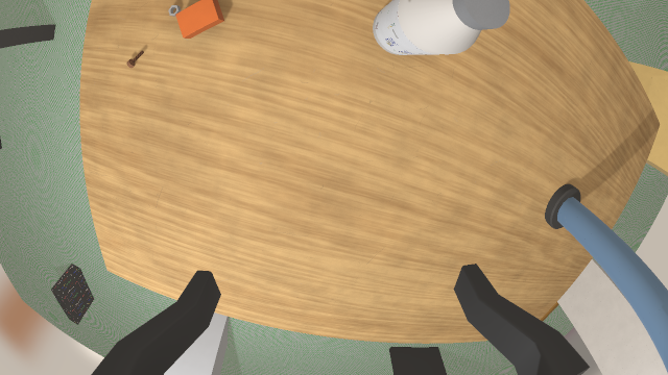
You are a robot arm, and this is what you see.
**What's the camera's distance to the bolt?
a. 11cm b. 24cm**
b

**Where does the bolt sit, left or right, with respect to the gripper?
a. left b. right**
a

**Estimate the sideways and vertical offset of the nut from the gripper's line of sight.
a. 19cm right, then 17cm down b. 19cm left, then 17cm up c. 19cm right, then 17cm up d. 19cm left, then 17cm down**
b

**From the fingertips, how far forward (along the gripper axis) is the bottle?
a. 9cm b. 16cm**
a

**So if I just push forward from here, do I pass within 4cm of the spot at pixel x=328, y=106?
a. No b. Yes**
b

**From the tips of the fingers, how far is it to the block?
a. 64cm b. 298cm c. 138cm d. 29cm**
d

